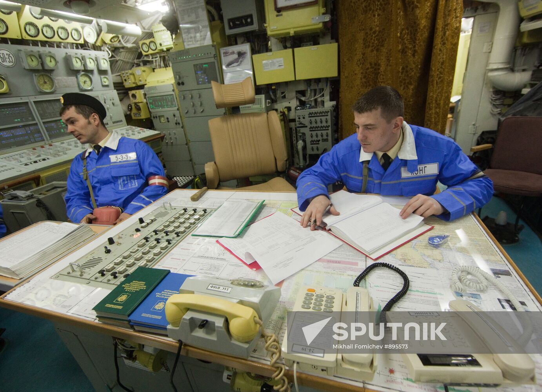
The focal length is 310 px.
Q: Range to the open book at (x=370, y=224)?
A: 89 cm
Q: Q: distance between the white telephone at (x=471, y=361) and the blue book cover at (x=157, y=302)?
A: 60 cm
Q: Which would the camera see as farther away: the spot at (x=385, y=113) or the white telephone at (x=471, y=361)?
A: the spot at (x=385, y=113)
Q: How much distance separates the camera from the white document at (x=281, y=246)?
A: 86 cm
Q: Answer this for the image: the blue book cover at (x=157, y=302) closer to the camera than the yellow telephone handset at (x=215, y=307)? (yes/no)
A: no
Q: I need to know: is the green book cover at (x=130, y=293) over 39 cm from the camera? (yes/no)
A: yes
